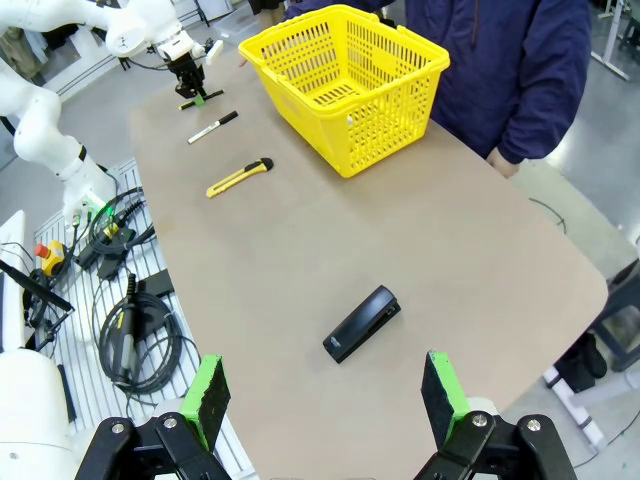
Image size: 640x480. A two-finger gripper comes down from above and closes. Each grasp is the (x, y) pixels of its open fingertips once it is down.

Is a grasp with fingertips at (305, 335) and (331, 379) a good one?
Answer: No

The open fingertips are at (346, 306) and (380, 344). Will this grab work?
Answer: Yes

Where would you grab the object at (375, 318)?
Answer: [[347, 304], [379, 346]]

